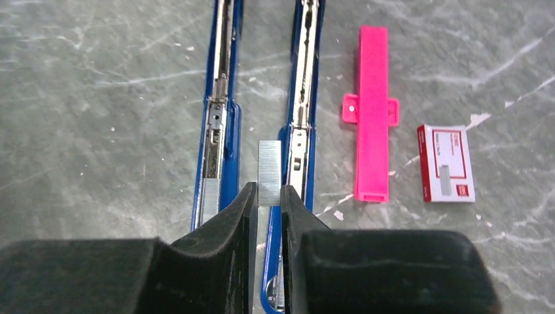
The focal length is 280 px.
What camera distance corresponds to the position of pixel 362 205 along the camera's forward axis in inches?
9.44

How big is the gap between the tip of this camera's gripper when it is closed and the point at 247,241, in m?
0.06

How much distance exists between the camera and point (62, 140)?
24.2 centimetres

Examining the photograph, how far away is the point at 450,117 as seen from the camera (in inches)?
10.41

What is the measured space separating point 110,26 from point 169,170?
158 mm

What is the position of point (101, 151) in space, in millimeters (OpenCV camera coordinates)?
(-155, -4, 241)

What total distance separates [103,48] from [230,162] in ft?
0.55

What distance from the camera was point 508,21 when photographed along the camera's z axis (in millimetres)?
296

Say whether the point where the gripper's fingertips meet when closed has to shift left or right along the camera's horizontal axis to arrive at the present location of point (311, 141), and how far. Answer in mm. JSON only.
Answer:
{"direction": "right", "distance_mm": 28}

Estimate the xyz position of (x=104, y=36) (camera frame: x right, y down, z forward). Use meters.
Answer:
(-0.171, -0.114, 0.269)

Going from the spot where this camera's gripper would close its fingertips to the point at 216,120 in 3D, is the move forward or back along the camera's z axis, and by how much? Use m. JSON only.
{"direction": "forward", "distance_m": 0.076}

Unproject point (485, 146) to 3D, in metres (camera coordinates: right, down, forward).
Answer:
(0.186, -0.008, 0.259)

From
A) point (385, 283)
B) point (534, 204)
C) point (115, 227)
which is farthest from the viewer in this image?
point (534, 204)

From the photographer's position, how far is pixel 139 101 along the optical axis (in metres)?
0.25

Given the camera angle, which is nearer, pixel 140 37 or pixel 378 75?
pixel 378 75

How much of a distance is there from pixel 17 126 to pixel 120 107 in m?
0.09

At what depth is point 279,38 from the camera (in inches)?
10.89

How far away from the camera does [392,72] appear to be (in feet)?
0.90

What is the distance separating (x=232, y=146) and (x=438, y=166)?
6.92 inches

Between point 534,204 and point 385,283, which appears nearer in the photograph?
point 385,283

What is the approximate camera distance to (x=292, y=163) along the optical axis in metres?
0.22

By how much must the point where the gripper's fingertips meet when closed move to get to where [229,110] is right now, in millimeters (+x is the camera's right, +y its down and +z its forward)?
(-37, -55, 79)

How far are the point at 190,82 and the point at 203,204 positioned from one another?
0.12 metres

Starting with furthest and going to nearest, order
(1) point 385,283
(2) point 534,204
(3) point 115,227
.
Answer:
1. (2) point 534,204
2. (3) point 115,227
3. (1) point 385,283

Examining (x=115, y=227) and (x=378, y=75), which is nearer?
(x=115, y=227)

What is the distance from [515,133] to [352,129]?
0.510ft

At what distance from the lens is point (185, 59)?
266 millimetres
